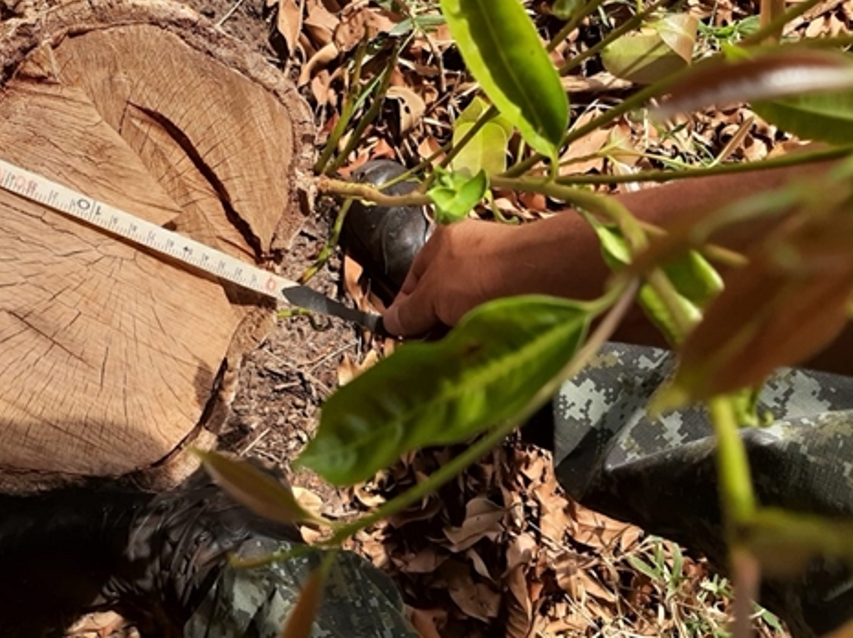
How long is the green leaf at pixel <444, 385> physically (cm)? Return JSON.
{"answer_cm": 14.3}
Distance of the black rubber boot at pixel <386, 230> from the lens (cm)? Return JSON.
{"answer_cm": 121.6}
